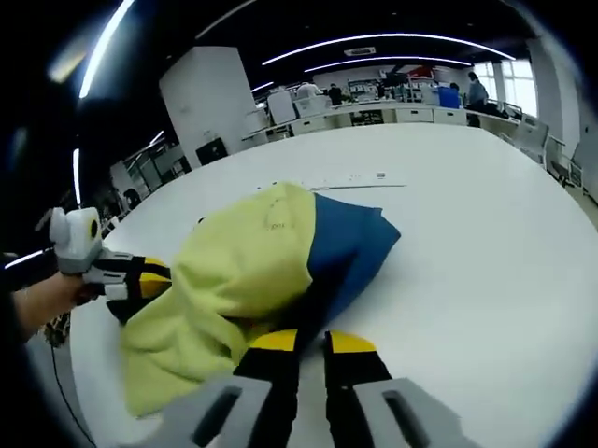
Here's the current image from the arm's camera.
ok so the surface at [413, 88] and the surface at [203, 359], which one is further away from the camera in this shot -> surface at [413, 88]
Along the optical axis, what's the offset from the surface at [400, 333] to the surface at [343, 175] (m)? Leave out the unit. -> 0.221
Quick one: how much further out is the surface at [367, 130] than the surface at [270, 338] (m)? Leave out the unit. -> 0.537
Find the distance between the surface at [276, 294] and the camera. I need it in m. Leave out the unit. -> 0.109
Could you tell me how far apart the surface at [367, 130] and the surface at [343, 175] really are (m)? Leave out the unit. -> 0.449
